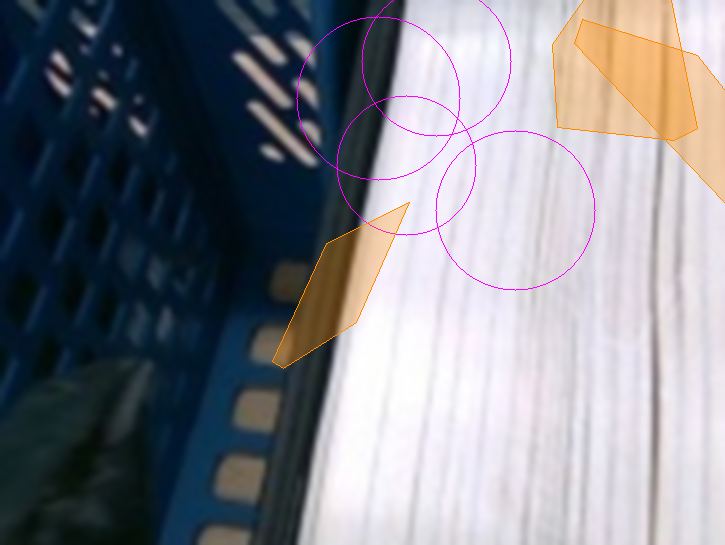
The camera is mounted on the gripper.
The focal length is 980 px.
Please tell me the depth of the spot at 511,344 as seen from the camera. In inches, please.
3.6

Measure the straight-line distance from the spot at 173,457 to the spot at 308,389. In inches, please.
8.6

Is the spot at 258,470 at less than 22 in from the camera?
yes

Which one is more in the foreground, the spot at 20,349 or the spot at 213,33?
spot at 20,349

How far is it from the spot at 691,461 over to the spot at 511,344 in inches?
0.8

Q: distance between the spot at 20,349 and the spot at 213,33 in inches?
3.9

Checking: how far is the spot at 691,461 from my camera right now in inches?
3.0

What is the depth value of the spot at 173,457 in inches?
11.8

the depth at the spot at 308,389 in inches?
3.6

